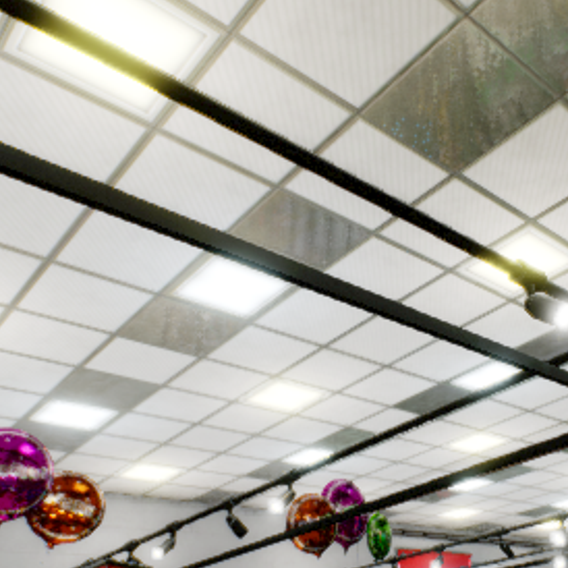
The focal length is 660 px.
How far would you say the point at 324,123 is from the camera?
4.26 meters

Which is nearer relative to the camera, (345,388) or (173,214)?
(173,214)

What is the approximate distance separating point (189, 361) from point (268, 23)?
4.21 m

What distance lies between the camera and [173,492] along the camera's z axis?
11513 mm

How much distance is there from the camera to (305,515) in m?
6.59

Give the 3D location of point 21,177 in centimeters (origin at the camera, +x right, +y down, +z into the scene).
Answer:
(-52, -21, 153)

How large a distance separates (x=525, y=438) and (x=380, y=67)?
24.4 ft

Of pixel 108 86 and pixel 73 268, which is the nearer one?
pixel 108 86

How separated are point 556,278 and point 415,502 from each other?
843 cm

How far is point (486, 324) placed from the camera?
6465mm

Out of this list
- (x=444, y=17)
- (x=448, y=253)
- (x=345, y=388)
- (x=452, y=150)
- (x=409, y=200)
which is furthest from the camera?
(x=345, y=388)

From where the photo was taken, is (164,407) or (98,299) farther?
(164,407)

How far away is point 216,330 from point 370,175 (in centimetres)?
260

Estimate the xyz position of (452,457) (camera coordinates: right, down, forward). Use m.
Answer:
(2.76, 2.83, 10.29)

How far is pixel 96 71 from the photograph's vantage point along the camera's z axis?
4026 millimetres

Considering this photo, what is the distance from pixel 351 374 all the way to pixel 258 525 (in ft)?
20.8

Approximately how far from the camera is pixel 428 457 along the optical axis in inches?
404

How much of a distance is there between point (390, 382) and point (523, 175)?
3700mm

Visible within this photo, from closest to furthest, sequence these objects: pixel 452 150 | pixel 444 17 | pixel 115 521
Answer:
pixel 444 17 < pixel 452 150 < pixel 115 521

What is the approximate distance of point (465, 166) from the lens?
453 centimetres

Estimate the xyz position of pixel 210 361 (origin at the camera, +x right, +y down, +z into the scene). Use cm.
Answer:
(-71, 84, 718)

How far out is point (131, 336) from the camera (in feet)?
22.0

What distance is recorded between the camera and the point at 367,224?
5.12 meters
